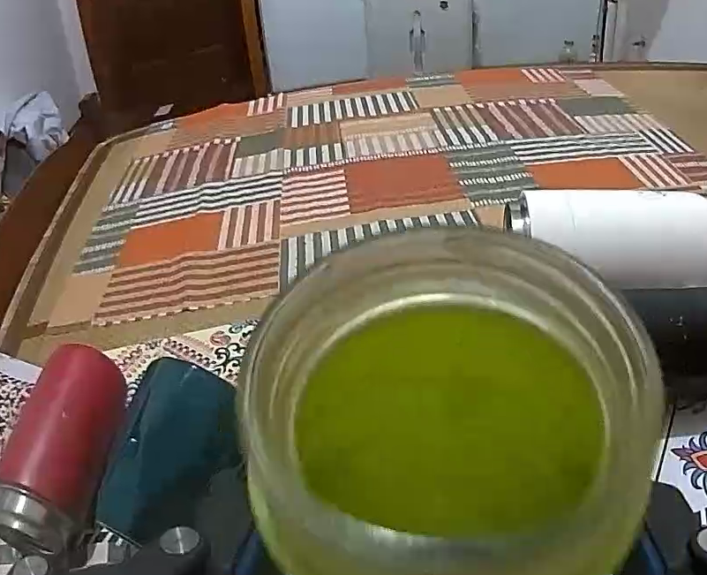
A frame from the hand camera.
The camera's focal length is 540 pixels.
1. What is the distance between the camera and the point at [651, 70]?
about 1273 millimeters
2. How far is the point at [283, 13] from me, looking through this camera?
about 1875 millimeters
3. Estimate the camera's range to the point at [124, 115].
about 2550 millimeters
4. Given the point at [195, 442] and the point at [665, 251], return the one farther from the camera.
the point at [665, 251]
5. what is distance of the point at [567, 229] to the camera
about 282 millimeters
